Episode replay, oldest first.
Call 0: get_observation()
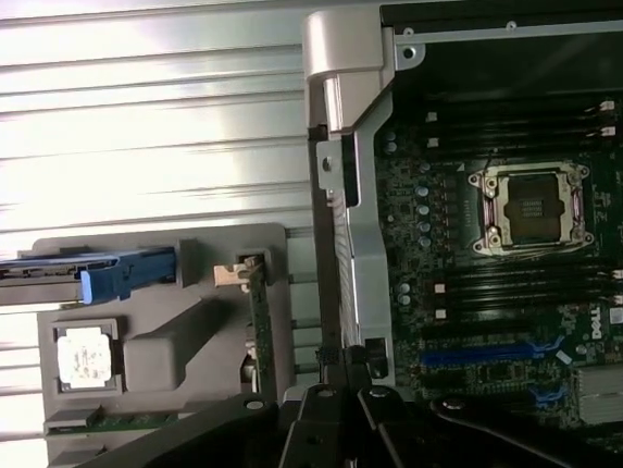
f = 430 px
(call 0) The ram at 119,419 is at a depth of 35.7 cm.
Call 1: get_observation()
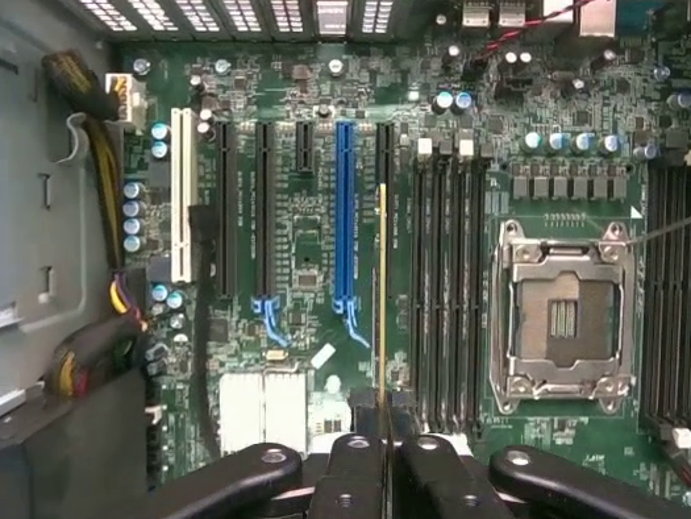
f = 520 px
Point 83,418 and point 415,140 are 19.7 cm apart.
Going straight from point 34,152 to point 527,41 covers 23.7 cm.
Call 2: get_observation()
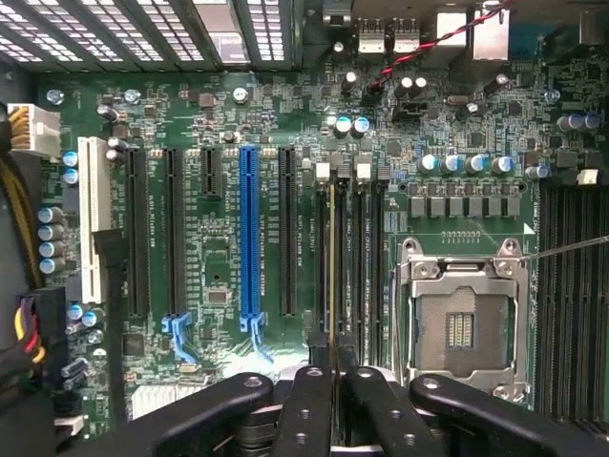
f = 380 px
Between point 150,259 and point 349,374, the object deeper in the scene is point 150,259.
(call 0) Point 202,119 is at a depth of 37.0 cm.
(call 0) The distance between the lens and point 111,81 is 37.0 cm.
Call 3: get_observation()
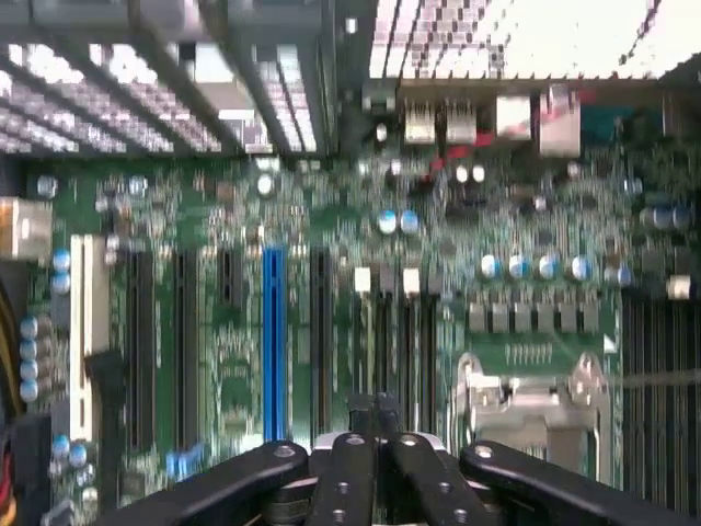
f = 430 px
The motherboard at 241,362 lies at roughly 19.8 cm from the camera.
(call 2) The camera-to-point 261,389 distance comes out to 9.7 cm.
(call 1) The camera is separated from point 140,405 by 24.7 cm.
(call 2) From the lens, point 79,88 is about 20.3 cm away.
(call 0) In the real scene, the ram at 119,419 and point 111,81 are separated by 28.7 cm, point to point.
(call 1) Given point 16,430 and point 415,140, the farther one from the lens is point 415,140.
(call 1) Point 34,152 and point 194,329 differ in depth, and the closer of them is point 34,152.
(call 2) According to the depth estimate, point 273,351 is 20.9 cm from the camera.
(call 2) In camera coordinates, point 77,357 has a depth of 20.9 cm.
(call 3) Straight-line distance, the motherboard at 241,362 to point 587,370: 15.9 cm.
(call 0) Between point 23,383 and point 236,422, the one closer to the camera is point 236,422.
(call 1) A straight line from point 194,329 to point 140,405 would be 4.4 cm long.
